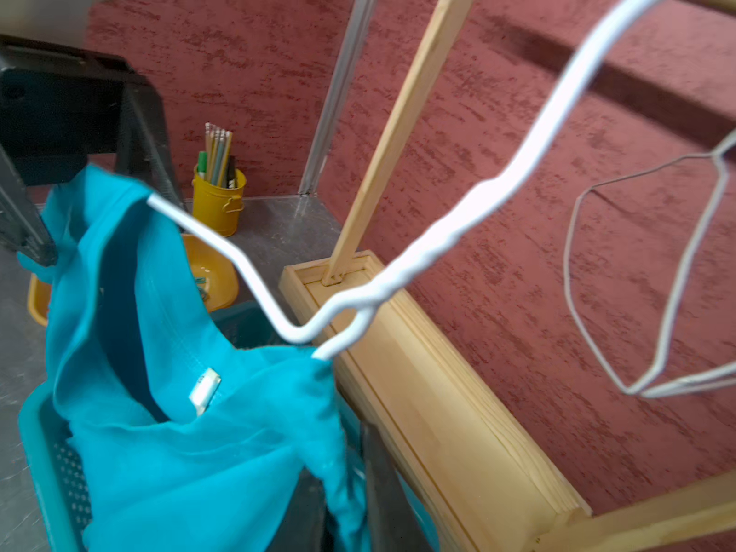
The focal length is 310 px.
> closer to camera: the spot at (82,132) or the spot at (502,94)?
the spot at (82,132)
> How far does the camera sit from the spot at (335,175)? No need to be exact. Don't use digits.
eight hundred seventy-eight millimetres
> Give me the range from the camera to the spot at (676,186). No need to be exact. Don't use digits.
four hundred twenty-six millimetres
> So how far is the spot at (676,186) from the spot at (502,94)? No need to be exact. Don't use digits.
two hundred seventy-two millimetres
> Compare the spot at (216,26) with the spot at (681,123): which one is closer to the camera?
the spot at (681,123)
